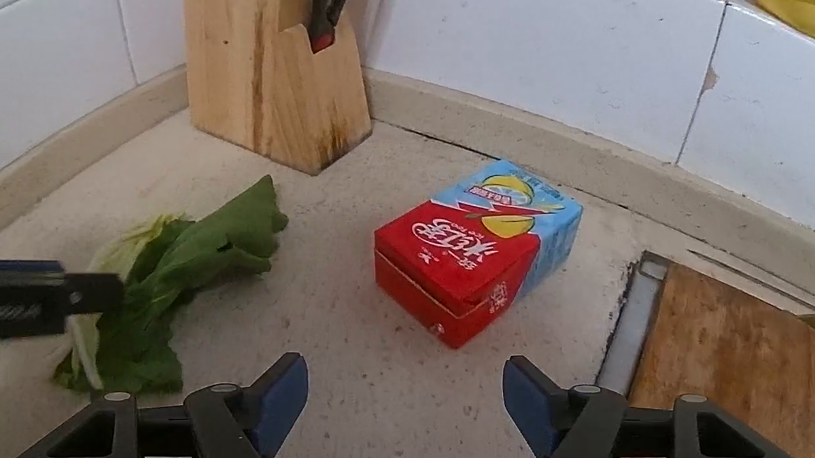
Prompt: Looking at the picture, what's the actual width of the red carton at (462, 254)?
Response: Looks like 0.071 metres.

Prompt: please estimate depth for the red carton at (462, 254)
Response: 0.242 metres from the camera.

